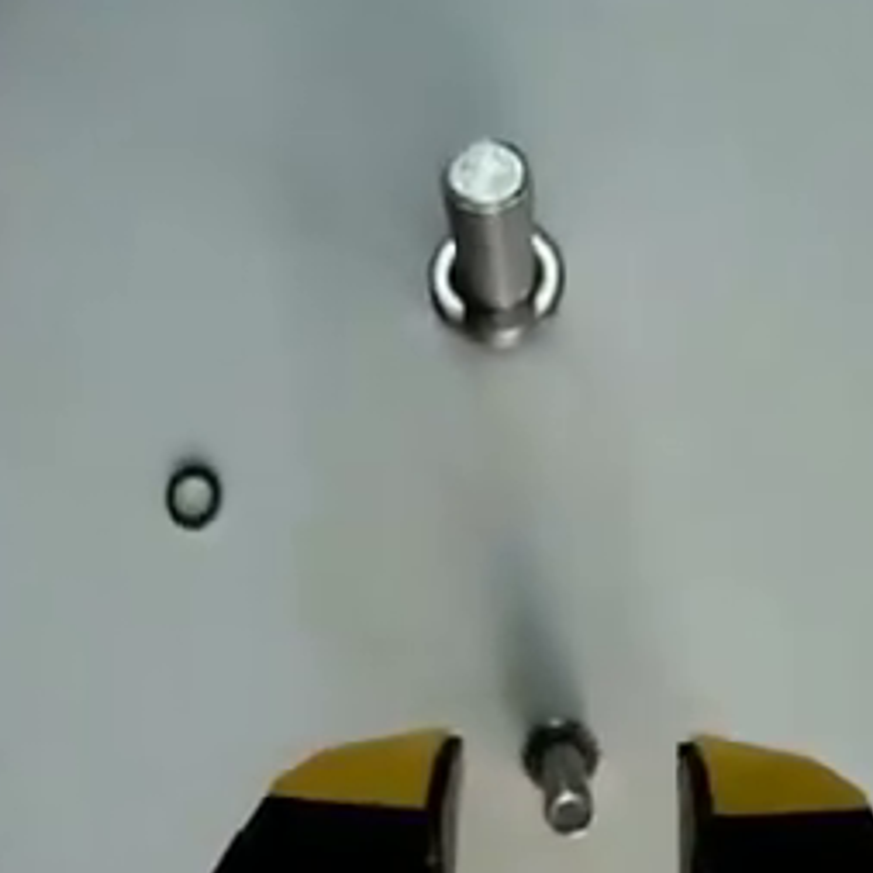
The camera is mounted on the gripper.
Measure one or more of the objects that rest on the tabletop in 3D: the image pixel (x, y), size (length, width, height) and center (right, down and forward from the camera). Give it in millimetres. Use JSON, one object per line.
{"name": "large metal bolt", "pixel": [495, 274], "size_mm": [33, 24, 67], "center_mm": [14, -41, 172]}

